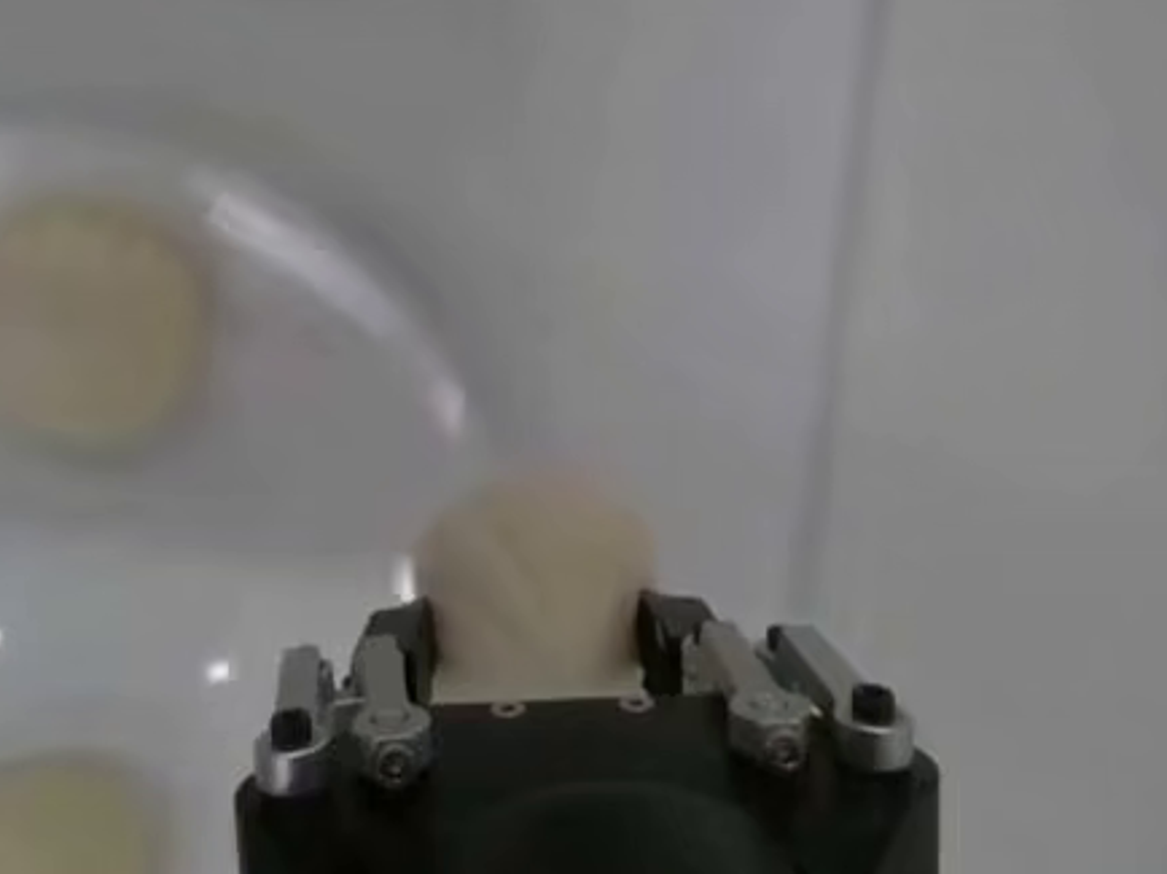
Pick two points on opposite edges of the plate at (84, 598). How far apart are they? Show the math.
Actual size ≈ 20.8 cm
Edges: (59, 127), (59, 746)
Size in the image = 746 - 127 = 619 px
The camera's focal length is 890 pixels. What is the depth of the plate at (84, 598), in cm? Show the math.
Distance = focal length × actual size / size in the image = 890 × 20.8 / 619 = 29.9 cm
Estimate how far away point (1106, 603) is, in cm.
51.4
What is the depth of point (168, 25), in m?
0.328
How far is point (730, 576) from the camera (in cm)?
41.6
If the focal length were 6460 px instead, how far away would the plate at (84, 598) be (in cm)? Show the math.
Distance = focal length × actual size / size in the image = 6460 × 20.8 / 619 = 217.1 cm
